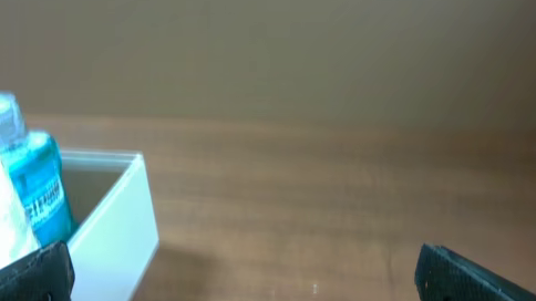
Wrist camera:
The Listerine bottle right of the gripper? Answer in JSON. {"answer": false}
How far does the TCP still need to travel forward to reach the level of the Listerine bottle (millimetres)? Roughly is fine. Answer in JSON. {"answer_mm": 169}
